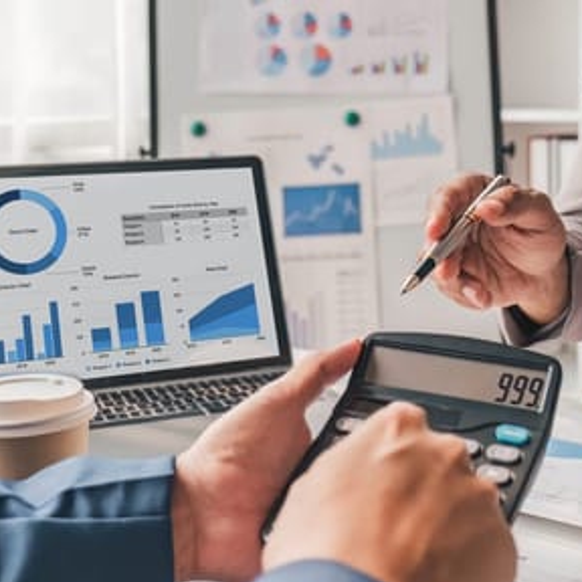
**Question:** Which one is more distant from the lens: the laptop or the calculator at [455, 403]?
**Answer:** The laptop.

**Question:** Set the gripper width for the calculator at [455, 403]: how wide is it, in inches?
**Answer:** 5.1 inches.

